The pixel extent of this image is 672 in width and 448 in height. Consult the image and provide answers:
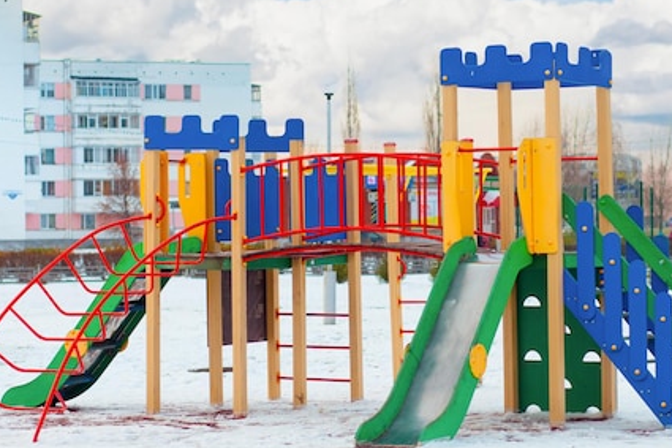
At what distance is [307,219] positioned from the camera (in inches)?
527

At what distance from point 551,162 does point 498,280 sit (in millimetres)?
1104

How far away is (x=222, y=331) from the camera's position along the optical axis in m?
13.6

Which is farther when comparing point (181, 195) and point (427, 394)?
point (181, 195)

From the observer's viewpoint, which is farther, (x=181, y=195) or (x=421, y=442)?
(x=181, y=195)

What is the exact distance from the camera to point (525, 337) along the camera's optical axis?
40.5 feet

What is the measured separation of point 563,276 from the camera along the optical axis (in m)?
11.2

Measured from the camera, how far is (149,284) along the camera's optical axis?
1288 cm

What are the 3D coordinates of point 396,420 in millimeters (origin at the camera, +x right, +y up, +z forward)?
(431, -1407, 10382)

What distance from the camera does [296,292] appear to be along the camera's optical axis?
13546 millimetres

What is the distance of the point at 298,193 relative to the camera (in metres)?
13.2

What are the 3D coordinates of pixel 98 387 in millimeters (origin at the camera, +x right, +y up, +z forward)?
(-2506, -1721, 15334)

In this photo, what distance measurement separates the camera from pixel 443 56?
38.3 ft

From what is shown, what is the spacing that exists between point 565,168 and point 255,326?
175ft

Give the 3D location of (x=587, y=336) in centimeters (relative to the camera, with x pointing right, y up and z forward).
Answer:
(212, -94, 1214)

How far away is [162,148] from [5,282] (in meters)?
26.0

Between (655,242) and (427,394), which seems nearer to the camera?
(427,394)

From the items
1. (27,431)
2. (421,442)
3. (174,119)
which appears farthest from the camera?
(174,119)

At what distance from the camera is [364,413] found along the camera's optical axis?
12.8m

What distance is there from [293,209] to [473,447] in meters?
3.79

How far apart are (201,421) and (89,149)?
213 ft

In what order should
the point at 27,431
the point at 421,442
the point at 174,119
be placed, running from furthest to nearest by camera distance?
the point at 174,119 > the point at 27,431 > the point at 421,442

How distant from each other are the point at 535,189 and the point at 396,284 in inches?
119
